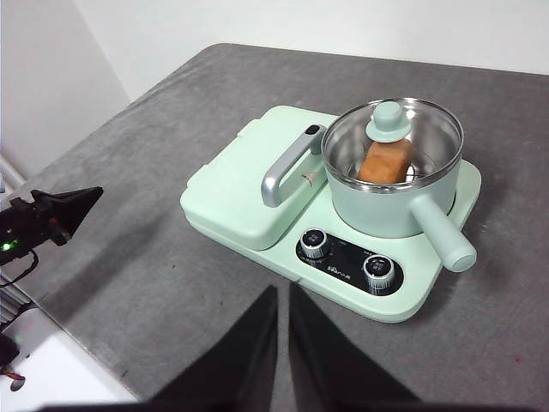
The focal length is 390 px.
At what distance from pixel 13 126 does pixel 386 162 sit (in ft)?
4.429

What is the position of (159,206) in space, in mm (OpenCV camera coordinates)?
(-218, 3, 695)

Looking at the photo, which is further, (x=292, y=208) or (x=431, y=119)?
(x=292, y=208)

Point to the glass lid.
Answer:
(390, 123)

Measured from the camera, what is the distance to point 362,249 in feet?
1.532

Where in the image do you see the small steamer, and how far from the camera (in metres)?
[390, 207], 0.425 metres

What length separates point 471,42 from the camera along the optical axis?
735 millimetres

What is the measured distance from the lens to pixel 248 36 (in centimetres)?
105.1

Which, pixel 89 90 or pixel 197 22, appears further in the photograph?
pixel 89 90

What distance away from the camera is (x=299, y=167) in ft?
1.712

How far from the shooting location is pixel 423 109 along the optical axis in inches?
18.63

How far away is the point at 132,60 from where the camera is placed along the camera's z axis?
1443 mm

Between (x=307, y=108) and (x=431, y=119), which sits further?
(x=307, y=108)

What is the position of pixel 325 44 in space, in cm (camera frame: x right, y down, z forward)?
(10.5, -38.4, 92.8)

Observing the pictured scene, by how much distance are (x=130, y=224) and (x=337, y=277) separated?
0.405 meters

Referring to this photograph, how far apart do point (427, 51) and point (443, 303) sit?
0.559m

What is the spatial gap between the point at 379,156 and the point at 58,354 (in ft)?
1.635

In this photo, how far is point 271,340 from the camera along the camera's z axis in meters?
0.101

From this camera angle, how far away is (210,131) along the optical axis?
821mm

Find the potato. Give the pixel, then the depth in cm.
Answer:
(385, 162), 44.2 cm
